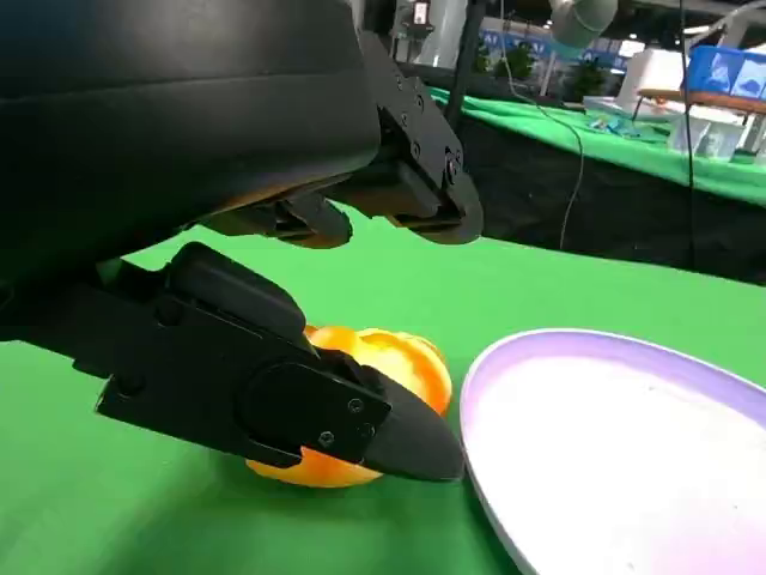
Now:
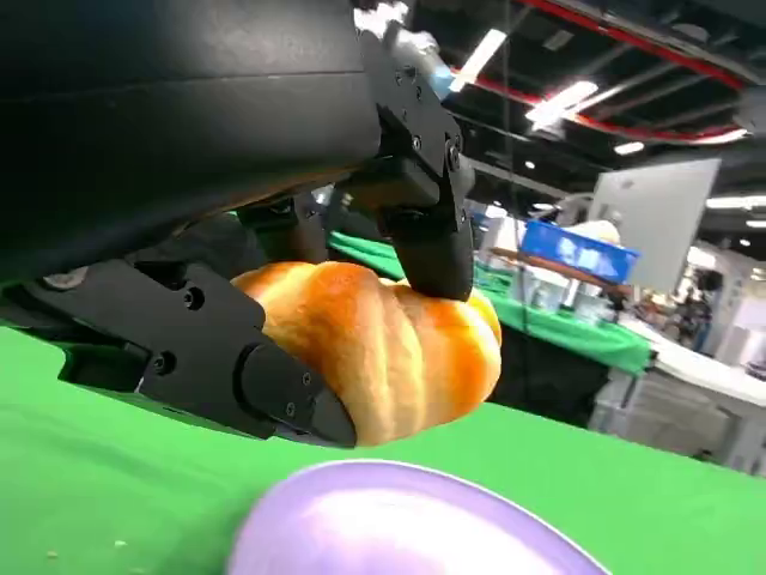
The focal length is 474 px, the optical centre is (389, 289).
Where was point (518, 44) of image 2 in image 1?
out of view
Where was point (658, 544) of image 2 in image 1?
out of view
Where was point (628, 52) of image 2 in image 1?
out of view
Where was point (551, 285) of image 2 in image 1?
[724, 126]
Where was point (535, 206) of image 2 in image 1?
[685, 32]
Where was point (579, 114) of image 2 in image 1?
out of view
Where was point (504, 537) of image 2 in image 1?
[715, 401]
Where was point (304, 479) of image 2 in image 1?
[506, 348]
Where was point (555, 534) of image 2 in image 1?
out of view
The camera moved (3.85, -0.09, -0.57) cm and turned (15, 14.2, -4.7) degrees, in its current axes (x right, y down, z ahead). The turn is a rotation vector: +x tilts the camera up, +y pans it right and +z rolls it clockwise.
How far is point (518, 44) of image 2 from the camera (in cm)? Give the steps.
Same point in image 1: out of view, so can't triangulate
Estimated depth: about 521.5 cm
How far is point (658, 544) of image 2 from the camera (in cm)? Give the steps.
Same point in image 1: out of view, so can't triangulate
Estimated depth: about 34.0 cm
